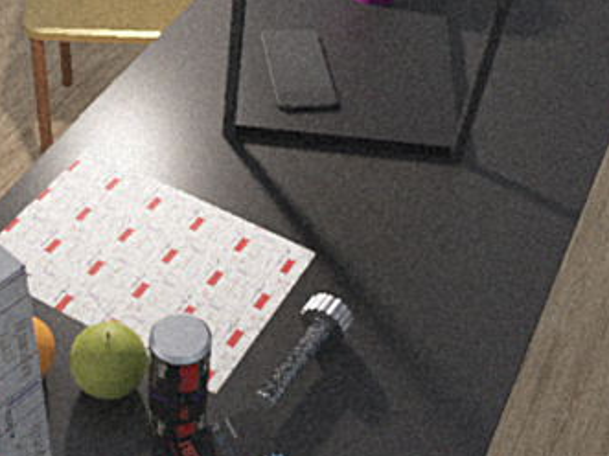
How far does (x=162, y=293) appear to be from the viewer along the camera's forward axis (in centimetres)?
102.1

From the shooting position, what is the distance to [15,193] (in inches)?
42.96

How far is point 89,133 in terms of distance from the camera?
1.17 metres

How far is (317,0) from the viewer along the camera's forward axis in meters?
1.38

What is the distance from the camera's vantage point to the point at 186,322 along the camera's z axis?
833 millimetres

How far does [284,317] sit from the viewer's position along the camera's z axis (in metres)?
1.02

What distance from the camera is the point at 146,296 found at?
3.330 feet

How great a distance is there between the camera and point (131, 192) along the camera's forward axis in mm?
1114
